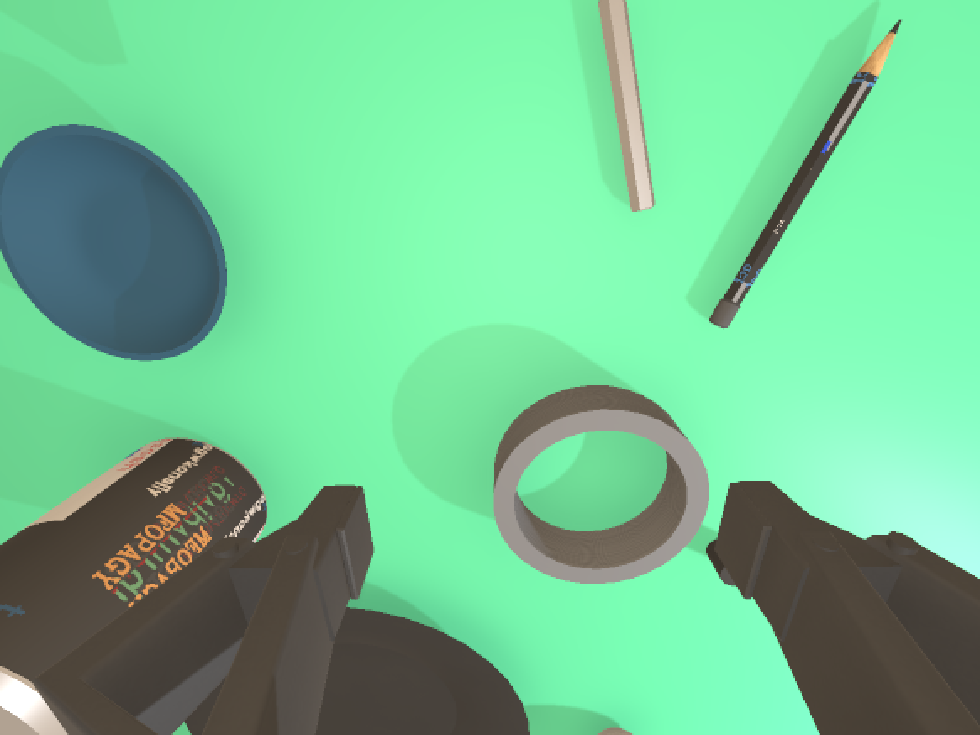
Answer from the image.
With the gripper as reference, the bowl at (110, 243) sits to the left.
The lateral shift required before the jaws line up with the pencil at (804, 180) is 0.10 m right.
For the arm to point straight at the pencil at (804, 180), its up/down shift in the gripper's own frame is 0.08 m up.
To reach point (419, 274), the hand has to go left.
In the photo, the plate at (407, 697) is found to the left of the gripper.
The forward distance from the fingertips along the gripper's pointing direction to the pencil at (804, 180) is 0.08 m.
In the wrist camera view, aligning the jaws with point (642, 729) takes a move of 0.09 m right and 0.25 m down.
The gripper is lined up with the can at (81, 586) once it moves 0.15 m left and 0.04 m down.
